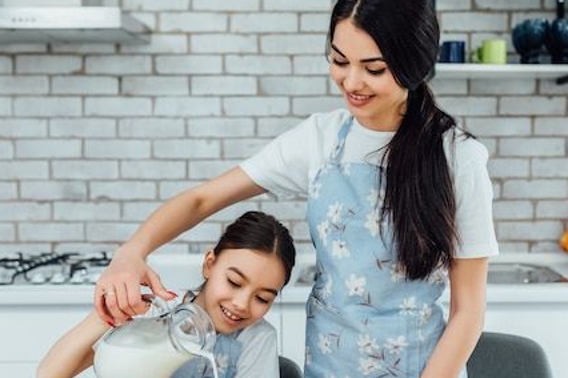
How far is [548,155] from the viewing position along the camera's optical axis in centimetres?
301

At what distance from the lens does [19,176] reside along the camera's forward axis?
9.98ft

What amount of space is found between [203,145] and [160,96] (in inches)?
9.0

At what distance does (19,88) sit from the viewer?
9.93ft

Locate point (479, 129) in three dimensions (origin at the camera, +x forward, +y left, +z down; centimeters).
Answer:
(301, -69, -21)

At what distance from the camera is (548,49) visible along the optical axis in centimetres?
277

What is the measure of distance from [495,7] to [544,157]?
55 cm

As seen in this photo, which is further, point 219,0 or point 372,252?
point 219,0

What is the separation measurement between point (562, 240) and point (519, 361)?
1367 mm

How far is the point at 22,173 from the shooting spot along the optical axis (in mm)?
3041

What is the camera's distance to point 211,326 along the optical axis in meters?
1.19

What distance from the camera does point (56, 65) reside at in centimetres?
302

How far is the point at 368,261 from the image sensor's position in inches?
59.9

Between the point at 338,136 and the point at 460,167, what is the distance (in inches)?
10.5

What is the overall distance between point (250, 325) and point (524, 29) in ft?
5.34

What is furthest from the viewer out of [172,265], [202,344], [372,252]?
[172,265]

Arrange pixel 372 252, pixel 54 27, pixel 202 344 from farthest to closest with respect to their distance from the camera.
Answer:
1. pixel 54 27
2. pixel 372 252
3. pixel 202 344

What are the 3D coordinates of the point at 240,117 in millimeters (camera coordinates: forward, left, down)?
(3027, 153, -251)

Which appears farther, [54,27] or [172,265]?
[172,265]

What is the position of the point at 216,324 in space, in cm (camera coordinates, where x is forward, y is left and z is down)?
(153, 12, 24)

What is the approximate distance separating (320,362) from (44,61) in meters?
1.86

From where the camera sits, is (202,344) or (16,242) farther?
(16,242)

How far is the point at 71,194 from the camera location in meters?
3.04
